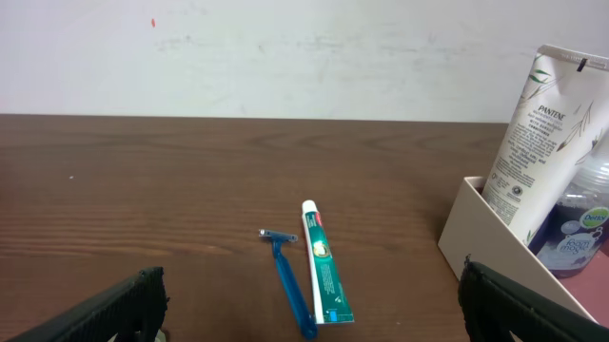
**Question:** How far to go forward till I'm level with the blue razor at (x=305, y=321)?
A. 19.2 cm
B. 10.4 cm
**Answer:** B. 10.4 cm

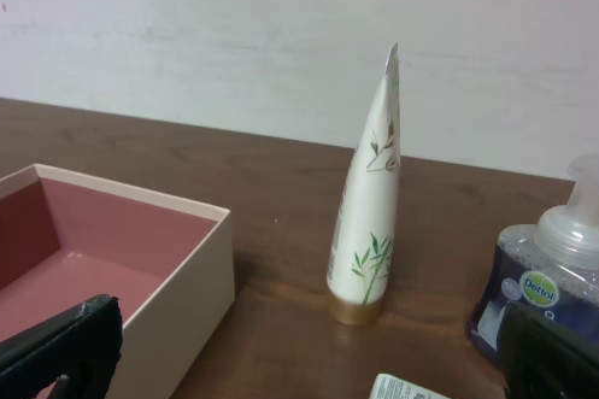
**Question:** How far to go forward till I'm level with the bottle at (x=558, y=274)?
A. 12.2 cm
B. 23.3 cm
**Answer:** A. 12.2 cm

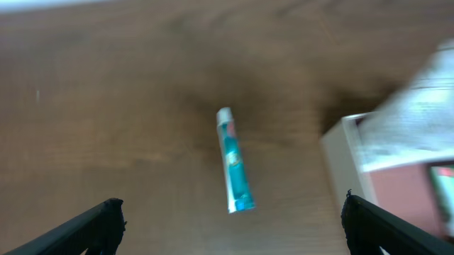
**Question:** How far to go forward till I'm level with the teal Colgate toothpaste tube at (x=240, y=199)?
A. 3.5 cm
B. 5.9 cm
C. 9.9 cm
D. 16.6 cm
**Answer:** D. 16.6 cm

